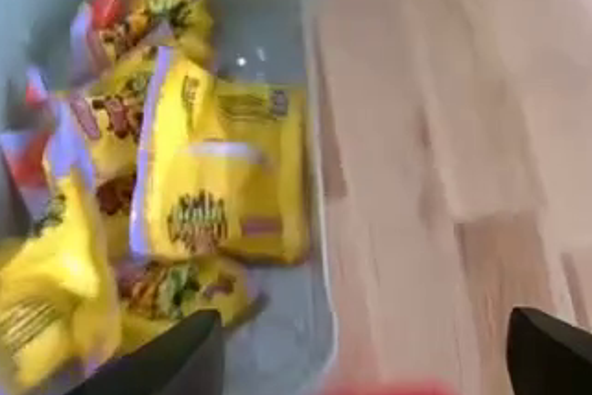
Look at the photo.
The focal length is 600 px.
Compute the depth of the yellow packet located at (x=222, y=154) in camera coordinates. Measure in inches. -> 9.5 inches
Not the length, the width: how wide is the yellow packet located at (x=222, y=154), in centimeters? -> 6.9 centimeters
